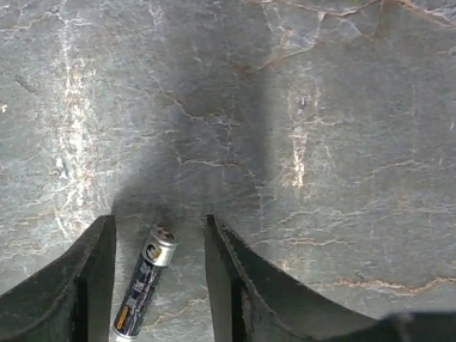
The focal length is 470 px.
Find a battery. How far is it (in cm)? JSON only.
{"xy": [156, 255], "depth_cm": 15.0}
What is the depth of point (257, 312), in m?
0.077
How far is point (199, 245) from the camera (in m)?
0.155
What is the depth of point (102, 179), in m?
0.152
